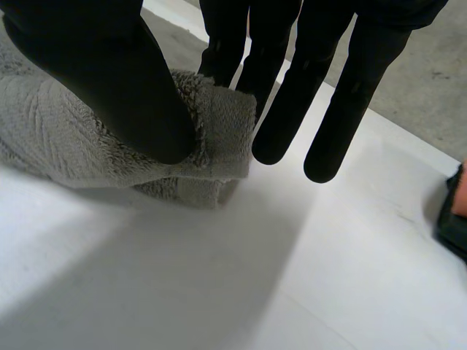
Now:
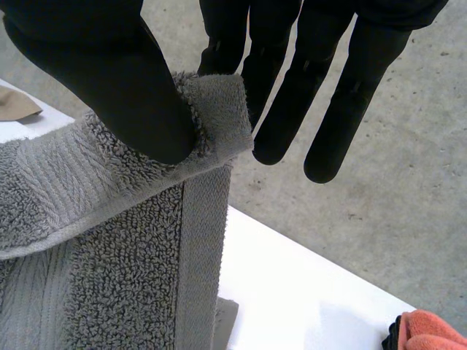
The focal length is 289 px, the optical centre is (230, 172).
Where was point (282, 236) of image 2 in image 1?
hidden
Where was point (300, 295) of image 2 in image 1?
[363, 132]
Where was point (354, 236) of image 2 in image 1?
[434, 99]
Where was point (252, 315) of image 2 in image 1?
[312, 126]
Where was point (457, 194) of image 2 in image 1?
out of view
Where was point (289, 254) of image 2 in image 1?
hidden
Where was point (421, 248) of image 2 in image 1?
out of view
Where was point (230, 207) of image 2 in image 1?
hidden
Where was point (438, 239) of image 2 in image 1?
out of view
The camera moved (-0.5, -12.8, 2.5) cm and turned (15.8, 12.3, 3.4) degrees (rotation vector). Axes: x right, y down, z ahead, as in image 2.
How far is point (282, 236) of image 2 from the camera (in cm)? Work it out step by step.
In image 1: hidden, so can't triangulate
Depth by eye ≈ 61.1 cm
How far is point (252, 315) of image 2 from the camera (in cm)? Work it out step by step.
In image 1: (312, 126)
Lens distortion: small
Without the rotation = (312, 126) rotated by (-15.8, -12.3, -3.4) degrees = (247, 204)
Parallax in y = 204 − 315 = -111 px
Pixels from centre = 204 − 172 = 32 px
Depth = (focal length × move down − pixels from centre × move ahead) / parallax = (289 × (-12.8) − 32 × 2.5) / (-111) = (-3699.2 − 80) / (-111) = -3779.2 / (-111) = 34.0 cm
